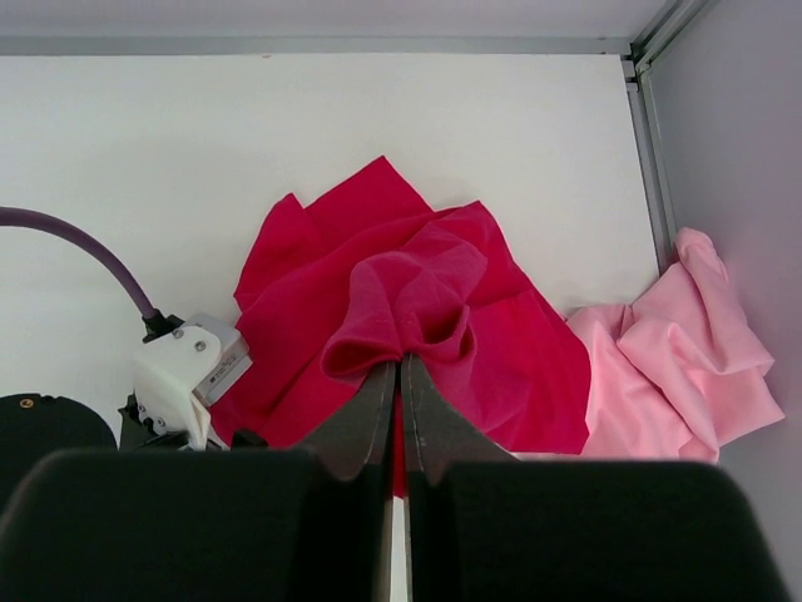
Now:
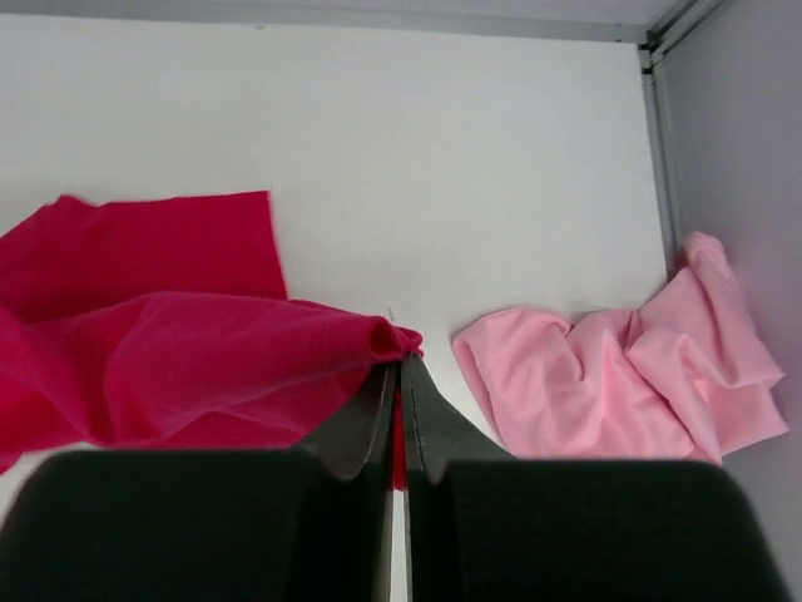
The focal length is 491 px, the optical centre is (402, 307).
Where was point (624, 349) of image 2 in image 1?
[616, 340]
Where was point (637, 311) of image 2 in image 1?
[629, 306]
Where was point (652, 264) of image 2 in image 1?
[643, 260]
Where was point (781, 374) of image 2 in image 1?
[771, 359]
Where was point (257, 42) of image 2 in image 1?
[264, 67]
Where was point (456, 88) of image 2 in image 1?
[449, 102]
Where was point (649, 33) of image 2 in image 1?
[633, 44]
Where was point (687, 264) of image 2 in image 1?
[678, 259]
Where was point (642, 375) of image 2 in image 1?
[634, 365]
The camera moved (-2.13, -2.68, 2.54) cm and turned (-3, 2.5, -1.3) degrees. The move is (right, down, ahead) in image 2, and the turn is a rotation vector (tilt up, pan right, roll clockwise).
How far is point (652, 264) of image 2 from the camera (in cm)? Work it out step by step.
Same point in image 1: (643, 260)
Lens distortion: small
Without the rotation = (643, 260) rotated by (3, -2.5, 1.3) degrees = (620, 240)
Parallax in x = 620 − 652 = -32 px
Pixels from centre = 620 − 402 = 218 px
Depth = (focal length × move right − pixels from centre × move ahead) / parallax = (491 × (-2.13) − 218 × 2.54) / (-32) = (-1045.83 − 553.72) / (-32) = -1599.55 / (-32) = 50.0 cm
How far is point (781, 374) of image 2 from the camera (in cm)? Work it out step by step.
Same point in image 1: (771, 359)
Lens distortion: small
Without the rotation = (771, 359) rotated by (3, -2.5, 1.3) degrees = (736, 340)
Parallax in x = 736 − 781 = -45 px
Pixels from centre = 736 − 402 = 334 px
Depth = (focal length × move right − pixels from centre × move ahead) / parallax = (491 × (-2.13) − 334 × 2.54) / (-45) = (-1045.83 − 848.36) / (-45) = -1894.19 / (-45) = 42.1 cm
